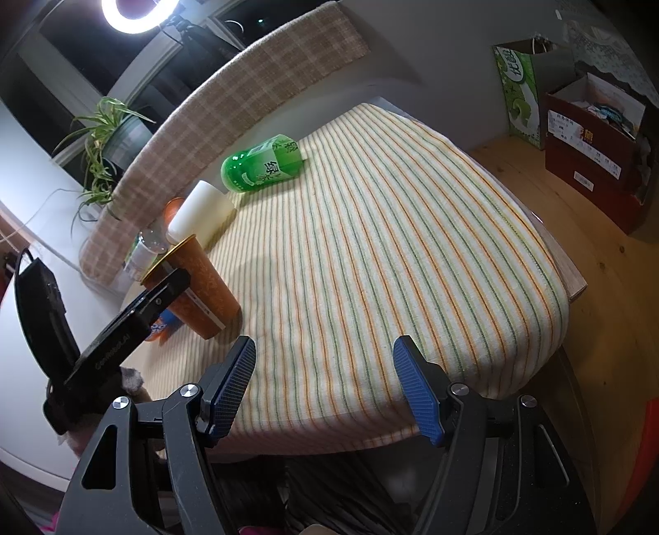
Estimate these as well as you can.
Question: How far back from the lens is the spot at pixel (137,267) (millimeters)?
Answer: roughly 447 millimeters

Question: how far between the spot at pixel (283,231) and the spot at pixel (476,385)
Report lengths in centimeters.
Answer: roughly 23.2 centimeters

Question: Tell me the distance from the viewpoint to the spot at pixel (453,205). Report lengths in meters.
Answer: roughly 0.172 meters

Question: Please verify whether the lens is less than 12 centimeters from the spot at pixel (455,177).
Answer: no

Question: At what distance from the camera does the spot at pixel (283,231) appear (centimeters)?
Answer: roughly 27.2 centimeters

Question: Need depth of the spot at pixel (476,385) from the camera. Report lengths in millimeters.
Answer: roughly 121 millimeters

